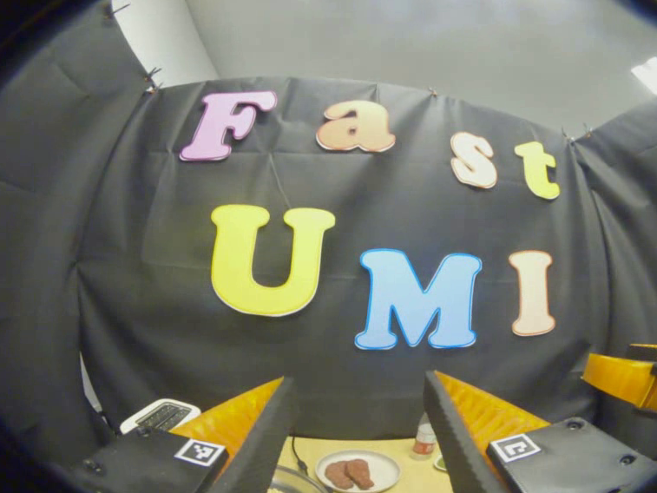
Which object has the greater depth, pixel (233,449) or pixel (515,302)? pixel (515,302)
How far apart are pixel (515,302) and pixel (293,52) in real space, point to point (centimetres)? 250.3 centimetres
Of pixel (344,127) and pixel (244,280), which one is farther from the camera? pixel (344,127)
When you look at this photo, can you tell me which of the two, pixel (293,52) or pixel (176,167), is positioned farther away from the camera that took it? pixel (293,52)
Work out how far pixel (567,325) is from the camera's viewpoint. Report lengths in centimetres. 64.1 centimetres
